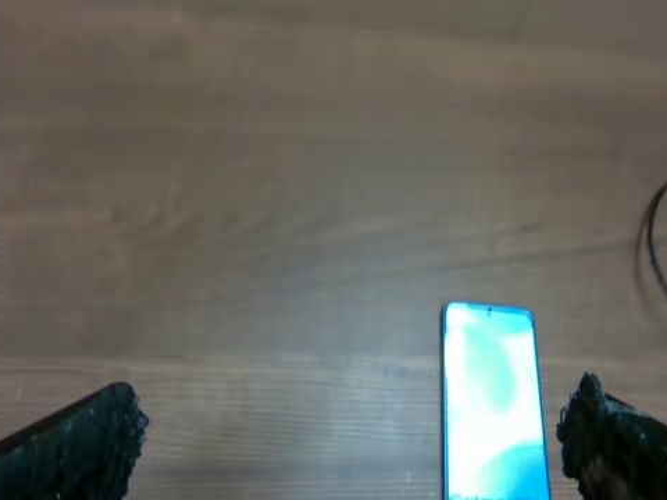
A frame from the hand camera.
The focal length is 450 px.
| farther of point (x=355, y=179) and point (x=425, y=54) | point (x=425, y=54) |
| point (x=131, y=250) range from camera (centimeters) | 36.9 |
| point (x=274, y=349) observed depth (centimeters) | 34.3 |
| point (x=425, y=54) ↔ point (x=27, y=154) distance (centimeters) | 39.9 |
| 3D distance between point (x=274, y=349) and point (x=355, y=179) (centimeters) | 16.8 |
